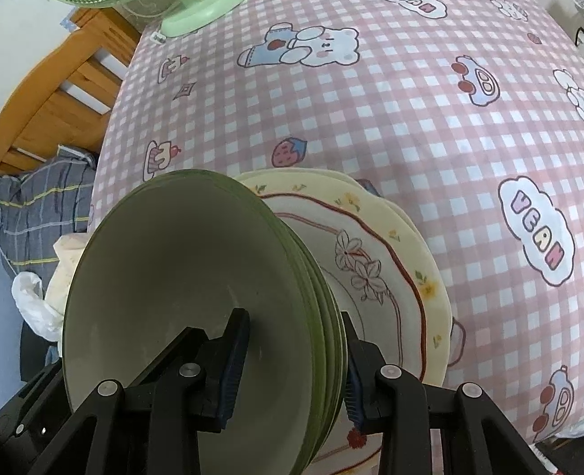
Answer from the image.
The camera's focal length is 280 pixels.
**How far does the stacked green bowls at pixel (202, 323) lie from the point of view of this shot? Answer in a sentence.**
The photo places the stacked green bowls at pixel (202, 323) at a depth of 12.8 cm.

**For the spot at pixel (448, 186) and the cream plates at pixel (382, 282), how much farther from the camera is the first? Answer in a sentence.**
Depth-wise, the spot at pixel (448, 186) exceeds the cream plates at pixel (382, 282) by 4.3 cm.

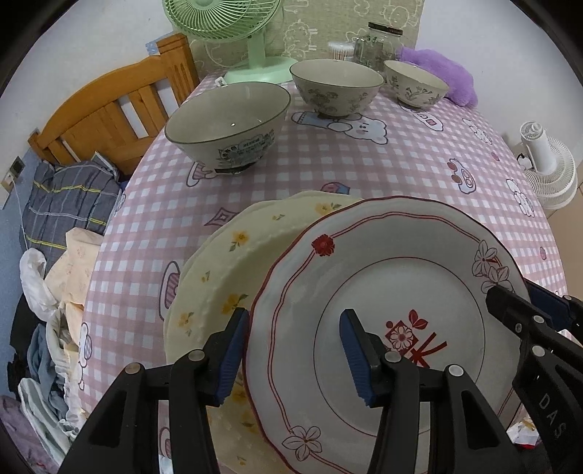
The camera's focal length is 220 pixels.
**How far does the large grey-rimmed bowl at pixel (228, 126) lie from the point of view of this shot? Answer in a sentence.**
The photo places the large grey-rimmed bowl at pixel (228, 126) at a depth of 21.8 cm.

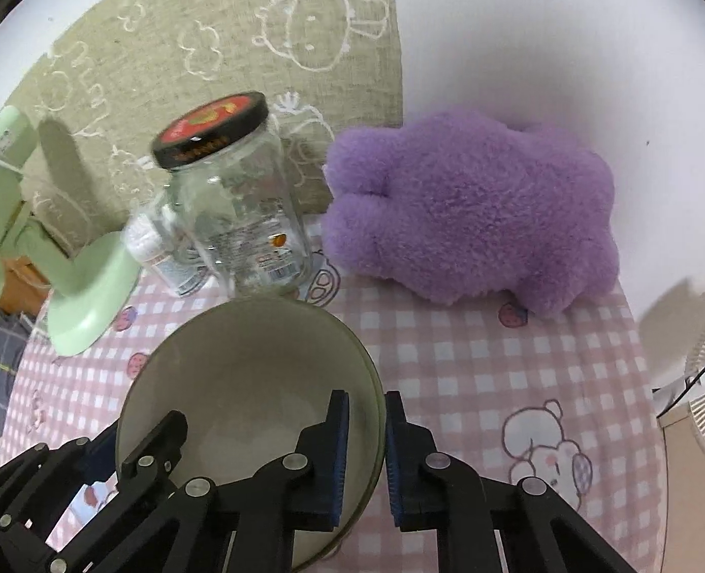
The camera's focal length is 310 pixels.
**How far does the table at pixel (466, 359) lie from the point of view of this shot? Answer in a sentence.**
The photo places the table at pixel (466, 359) at a depth of 18.9 cm.

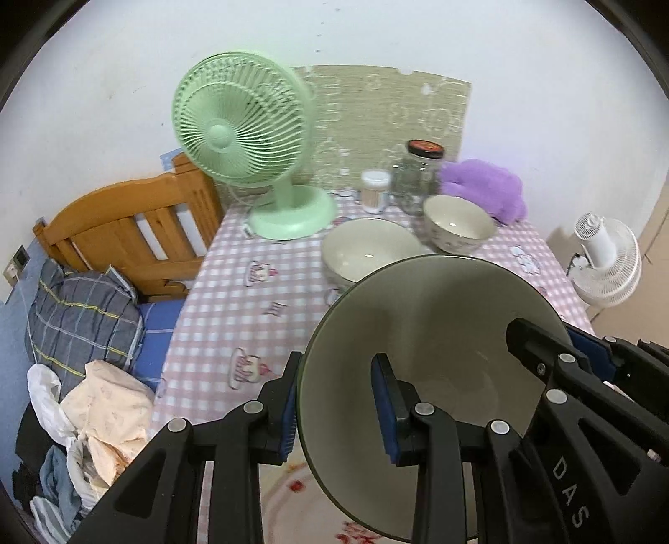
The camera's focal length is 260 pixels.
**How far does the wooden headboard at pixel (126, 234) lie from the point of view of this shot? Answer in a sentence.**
The photo places the wooden headboard at pixel (126, 234) at a depth of 57.2 cm.

